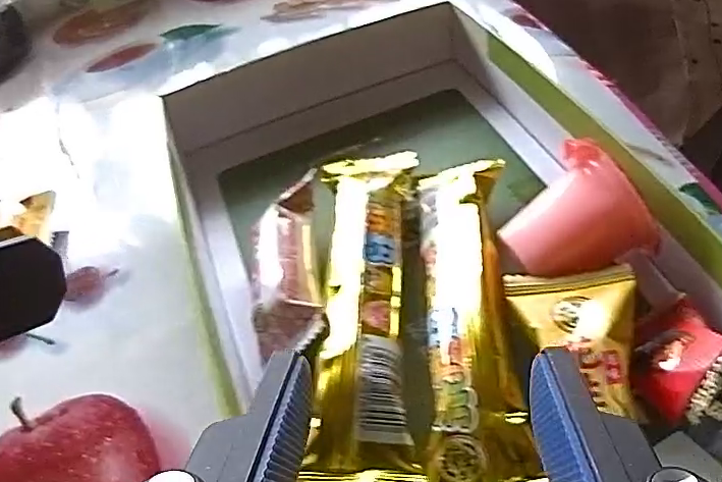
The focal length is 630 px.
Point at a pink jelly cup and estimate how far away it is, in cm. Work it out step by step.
Position in the image: (590, 214)
Opposite edges: (550, 276), (625, 174)
Span in pixels = √((625 − 550)² + (276 − 174)²) = 127 px
Actual span ≈ 3.9 cm
Distance = focal length × actual span ÷ span in pixels = 630 × 3.9 ÷ 127 = 19.3 cm
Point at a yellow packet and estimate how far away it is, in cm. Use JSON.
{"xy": [357, 449], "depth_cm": 16.1}
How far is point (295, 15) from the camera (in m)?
0.382
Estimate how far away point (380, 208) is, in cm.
21.7
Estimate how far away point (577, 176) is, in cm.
19.7
